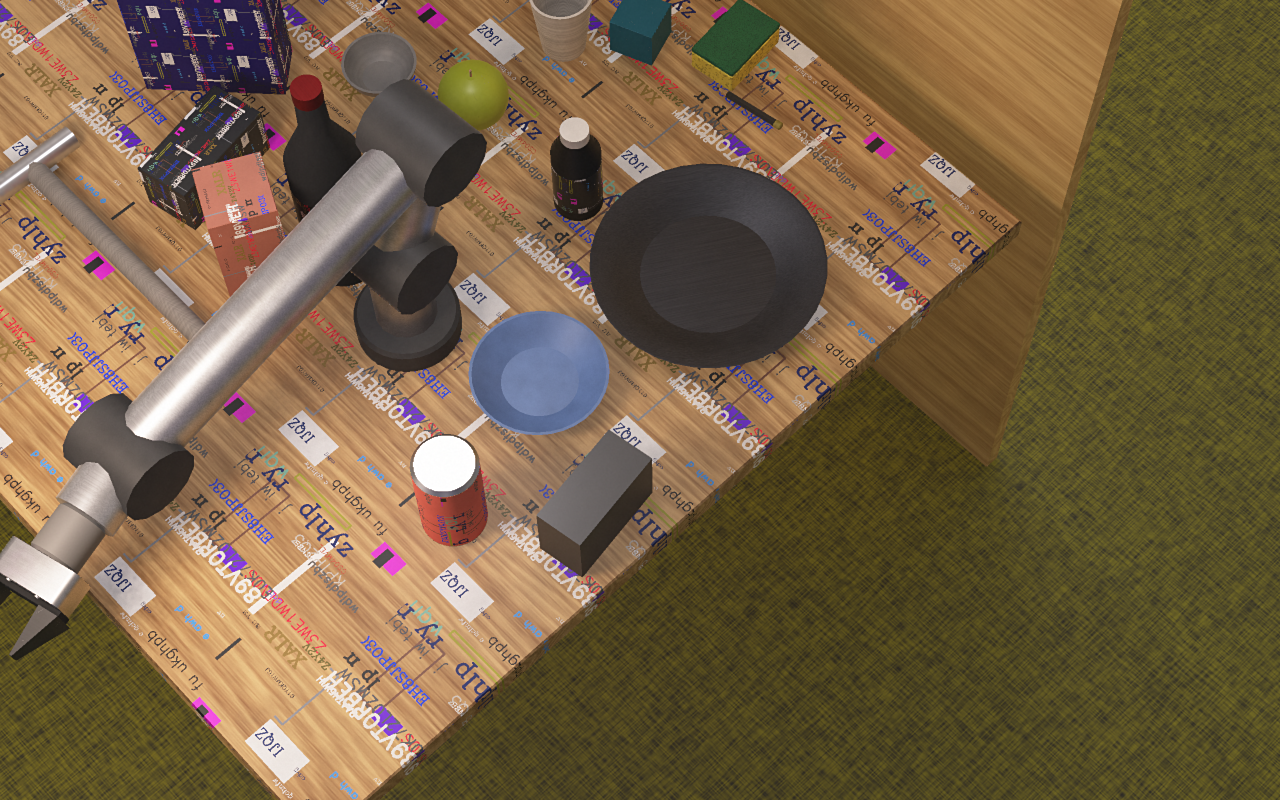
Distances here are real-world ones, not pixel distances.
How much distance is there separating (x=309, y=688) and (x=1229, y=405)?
1.433 meters

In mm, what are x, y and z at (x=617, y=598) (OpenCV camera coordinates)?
(-29, 255, 2925)

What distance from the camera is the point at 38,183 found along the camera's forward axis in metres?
2.410

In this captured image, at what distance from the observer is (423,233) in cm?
217.0

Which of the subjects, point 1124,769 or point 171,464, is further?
point 1124,769

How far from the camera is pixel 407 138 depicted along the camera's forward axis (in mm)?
2081

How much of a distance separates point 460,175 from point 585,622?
0.935 m

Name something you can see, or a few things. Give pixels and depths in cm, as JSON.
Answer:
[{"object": "block", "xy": [595, 503], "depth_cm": 217.2}, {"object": "bottle", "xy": [576, 171], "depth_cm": 232.6}]

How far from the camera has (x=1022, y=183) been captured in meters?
2.472

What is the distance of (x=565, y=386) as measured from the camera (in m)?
2.313

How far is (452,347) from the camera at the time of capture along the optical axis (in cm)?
232.8

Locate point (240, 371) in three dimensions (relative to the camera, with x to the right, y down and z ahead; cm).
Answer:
(-37.1, -2.6, 212.0)

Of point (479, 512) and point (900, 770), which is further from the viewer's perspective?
point (900, 770)

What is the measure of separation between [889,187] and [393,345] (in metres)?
0.556

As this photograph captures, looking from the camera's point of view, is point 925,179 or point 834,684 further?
point 834,684

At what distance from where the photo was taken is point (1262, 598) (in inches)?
114.88

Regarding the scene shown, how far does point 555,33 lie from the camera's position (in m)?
2.448

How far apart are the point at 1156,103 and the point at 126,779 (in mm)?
1702
